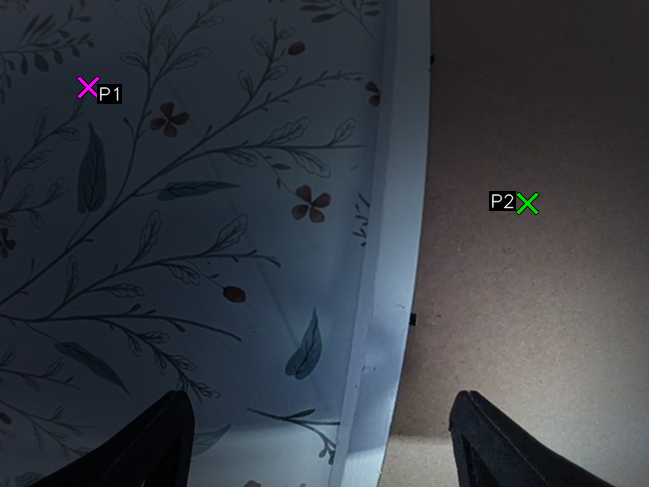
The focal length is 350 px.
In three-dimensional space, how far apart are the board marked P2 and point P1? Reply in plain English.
Close to 19.2 centimeters.
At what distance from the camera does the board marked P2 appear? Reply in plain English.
Somewhere near 13.4 centimeters.
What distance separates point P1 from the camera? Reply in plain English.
Approximately 10.9 centimeters.
